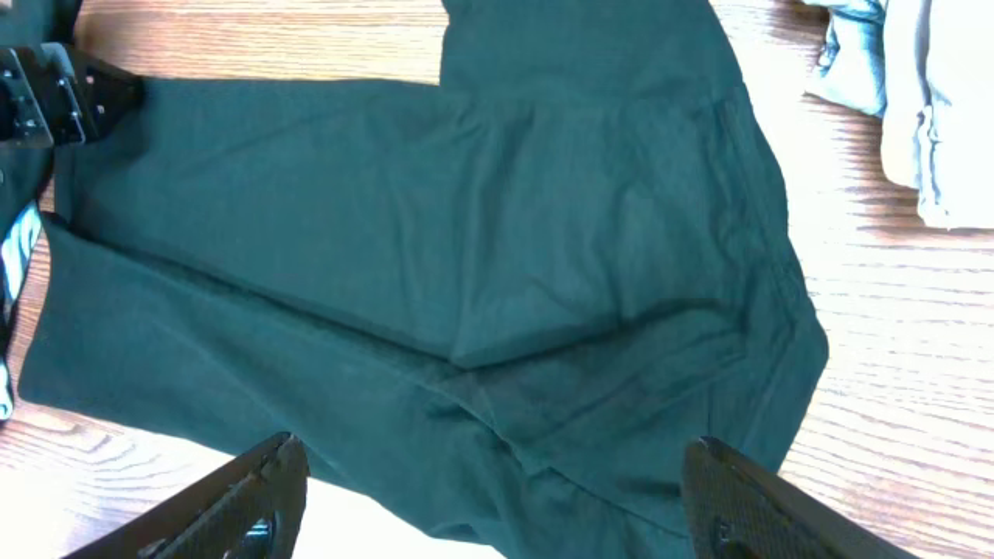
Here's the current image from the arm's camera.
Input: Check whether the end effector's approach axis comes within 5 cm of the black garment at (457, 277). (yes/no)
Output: No.
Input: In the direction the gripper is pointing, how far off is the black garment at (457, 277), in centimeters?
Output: 25.1 cm ahead.
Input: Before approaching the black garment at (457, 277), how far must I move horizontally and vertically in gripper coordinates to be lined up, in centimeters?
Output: It's 2.6 cm left and 7.6 cm down in the gripper's frame.
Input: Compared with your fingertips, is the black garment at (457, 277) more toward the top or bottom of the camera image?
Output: The black garment at (457, 277) is closer to the top edge than the fingertips.
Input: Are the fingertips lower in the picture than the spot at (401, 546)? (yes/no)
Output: No.
